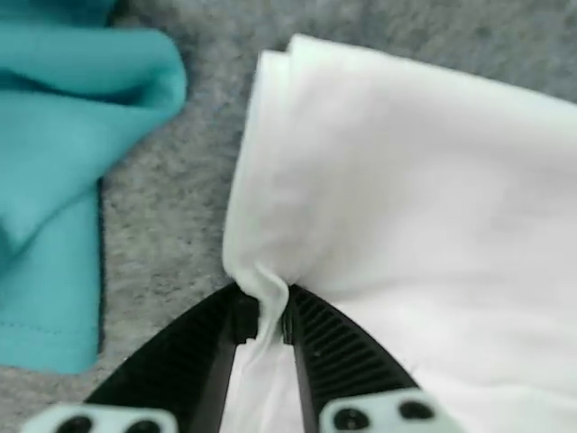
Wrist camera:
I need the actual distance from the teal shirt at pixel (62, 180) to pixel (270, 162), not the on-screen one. about 1.4 inches
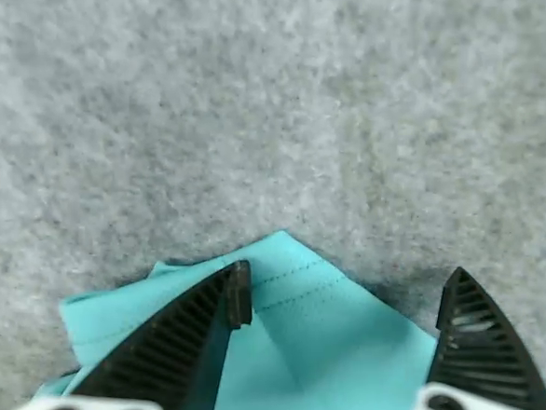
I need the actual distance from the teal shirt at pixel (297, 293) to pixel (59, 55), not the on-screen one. about 3.6 inches
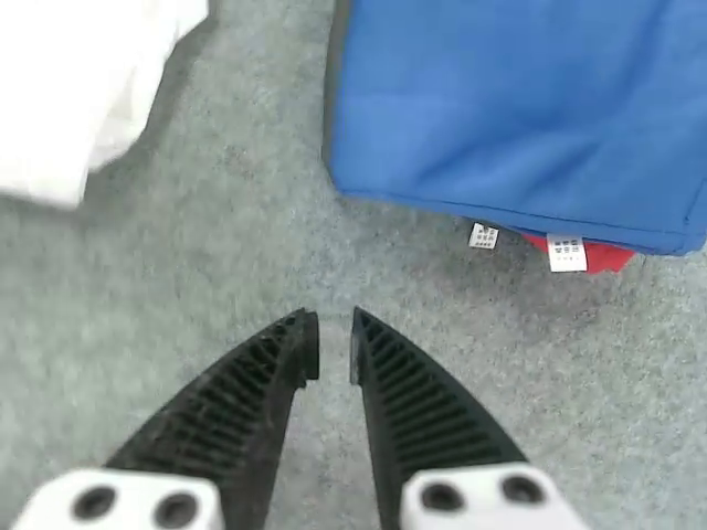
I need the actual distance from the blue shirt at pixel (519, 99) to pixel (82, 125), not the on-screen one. about 6.9 inches
